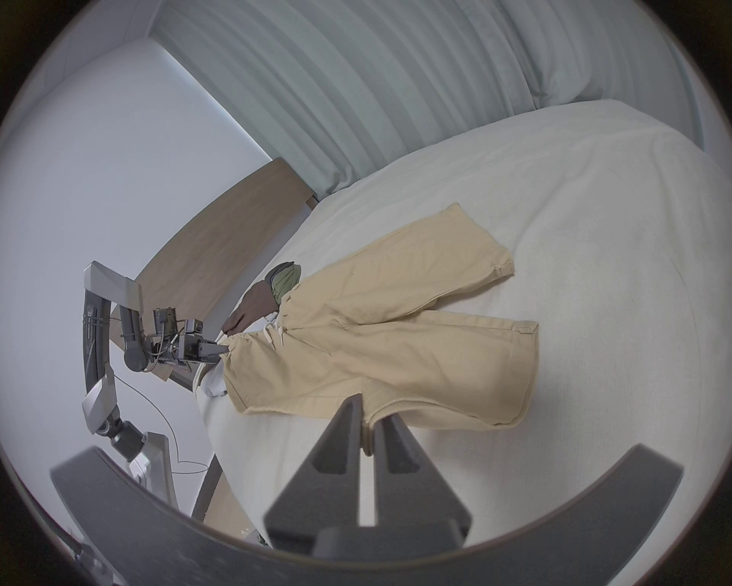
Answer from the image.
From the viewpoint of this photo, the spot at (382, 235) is 45.3 centimetres away.
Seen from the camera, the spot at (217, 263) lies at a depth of 89.1 centimetres.
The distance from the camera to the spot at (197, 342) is 35.7 centimetres.
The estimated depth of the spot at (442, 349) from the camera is 17.4 centimetres.
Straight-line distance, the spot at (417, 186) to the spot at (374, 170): 78.1 centimetres.
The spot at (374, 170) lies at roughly 116.0 centimetres from the camera.
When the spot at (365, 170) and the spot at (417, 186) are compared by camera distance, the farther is the spot at (365, 170).
